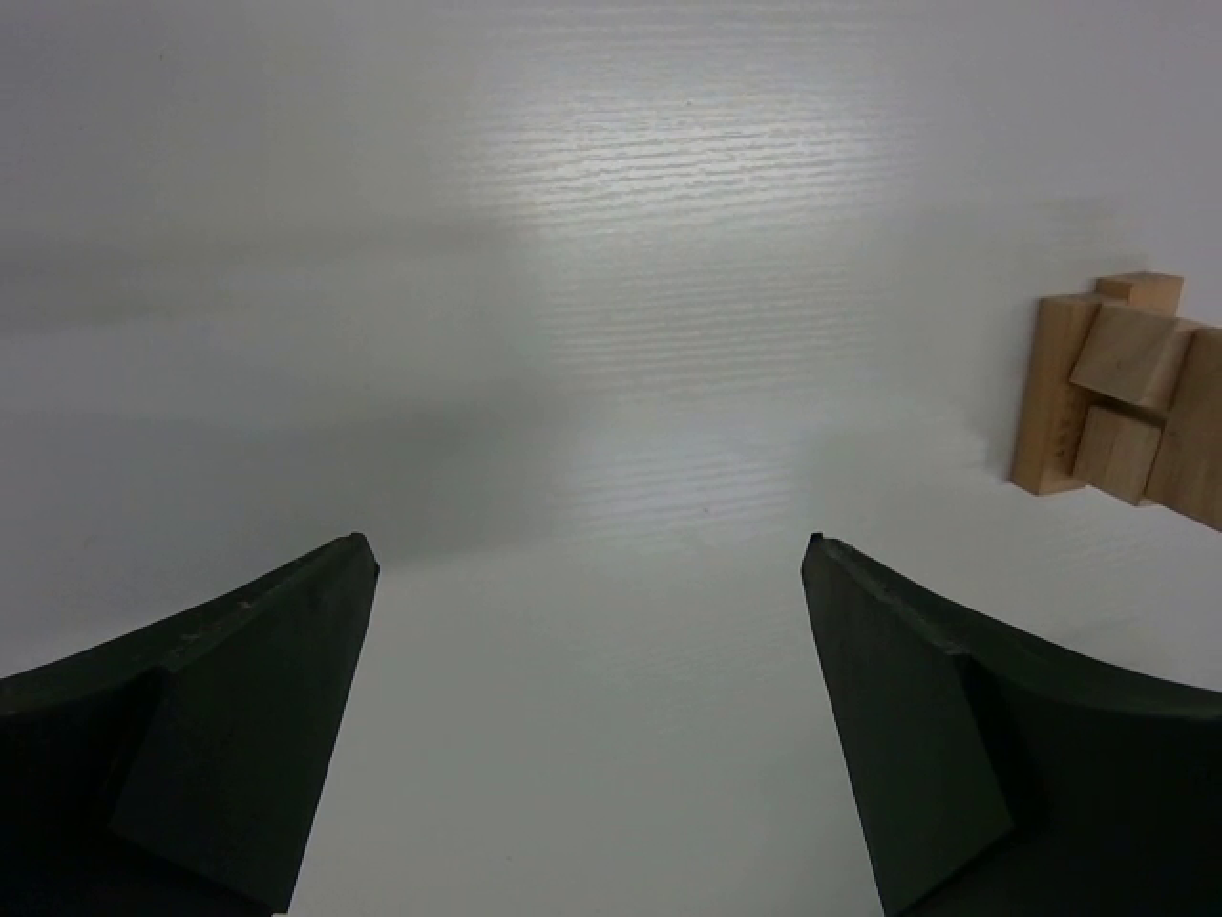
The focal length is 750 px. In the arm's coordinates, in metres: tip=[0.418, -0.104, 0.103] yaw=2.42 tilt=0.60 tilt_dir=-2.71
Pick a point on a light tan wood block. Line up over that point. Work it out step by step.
Light tan wood block: pixel (1117, 447)
Going straight down, the gripper lands at: (514, 427)
Offset right in the picture ≈ 0.212 m
Offset up in the picture ≈ -0.017 m
Picture right, in the arm's axes = (cos(yaw), sin(yaw)) = (cos(2.42), sin(2.42)) = (-0.751, 0.661)
Picture up, in the arm's axes = (-sin(yaw), cos(yaw)) = (-0.661, -0.751)
Move = offset right * picture right + offset up * picture up = 0.212 * (-0.751, 0.661) + (-0.017) * (-0.661, -0.751) = (-0.148, 0.153) m
Goal = tip + move = (0.418, -0.104) + (-0.148, 0.153) = (0.270, 0.049) m
Distance to move = sqrt((-0.148)^2 + 0.153^2) = 0.213 m
Lined up to begin with (within 0.02 m)? 0.213 >= 0.02, so no
